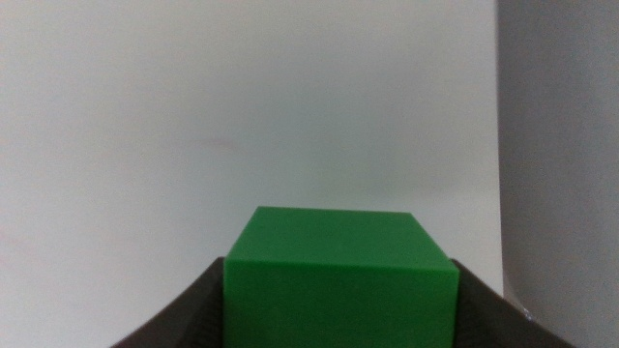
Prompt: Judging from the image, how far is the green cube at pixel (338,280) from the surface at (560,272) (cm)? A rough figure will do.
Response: About 36 cm

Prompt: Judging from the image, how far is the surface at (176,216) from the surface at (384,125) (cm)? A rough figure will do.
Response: About 10 cm

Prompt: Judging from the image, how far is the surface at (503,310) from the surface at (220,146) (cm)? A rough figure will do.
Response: About 14 cm

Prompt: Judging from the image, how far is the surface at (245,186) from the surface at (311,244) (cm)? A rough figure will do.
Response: About 9 cm

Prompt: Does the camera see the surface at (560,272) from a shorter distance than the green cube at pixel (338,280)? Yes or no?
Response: No

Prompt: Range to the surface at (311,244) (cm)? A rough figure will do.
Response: About 11 cm

